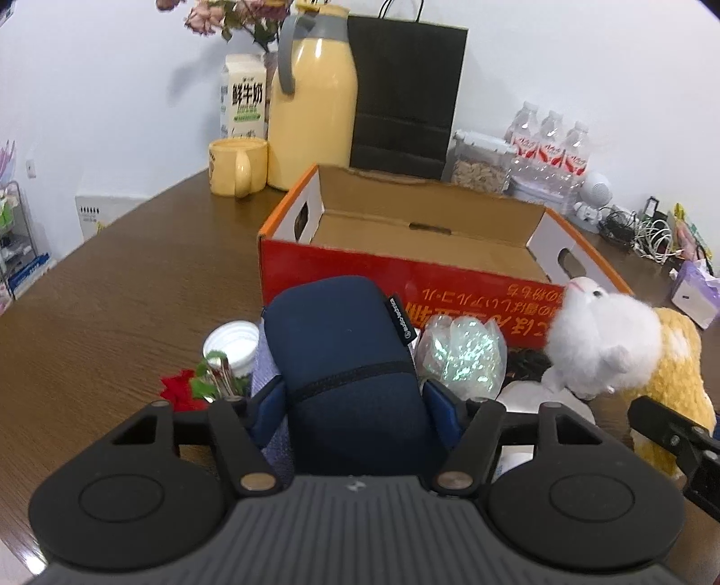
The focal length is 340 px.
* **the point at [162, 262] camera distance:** 31.4cm
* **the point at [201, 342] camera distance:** 23.4cm
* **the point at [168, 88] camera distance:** 64.6cm
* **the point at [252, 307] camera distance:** 27.4cm
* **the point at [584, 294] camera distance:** 14.5cm
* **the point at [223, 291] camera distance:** 28.7cm
